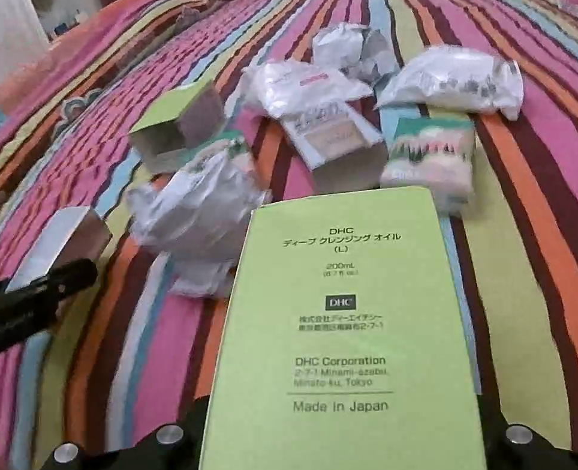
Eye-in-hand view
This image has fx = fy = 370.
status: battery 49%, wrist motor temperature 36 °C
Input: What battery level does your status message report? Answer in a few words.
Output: 49%
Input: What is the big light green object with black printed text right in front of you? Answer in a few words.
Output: A DHC cleansing oil box
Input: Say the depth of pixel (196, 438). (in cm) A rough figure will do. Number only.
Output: 8
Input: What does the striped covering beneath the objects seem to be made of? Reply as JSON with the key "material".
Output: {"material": "fabric"}
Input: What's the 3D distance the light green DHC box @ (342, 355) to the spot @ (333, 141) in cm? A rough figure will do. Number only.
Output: 15
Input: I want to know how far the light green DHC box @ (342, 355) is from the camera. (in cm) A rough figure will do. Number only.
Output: 8
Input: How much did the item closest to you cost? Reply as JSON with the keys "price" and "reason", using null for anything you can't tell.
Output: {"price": null, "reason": "The photo doesn't show what it cost."}
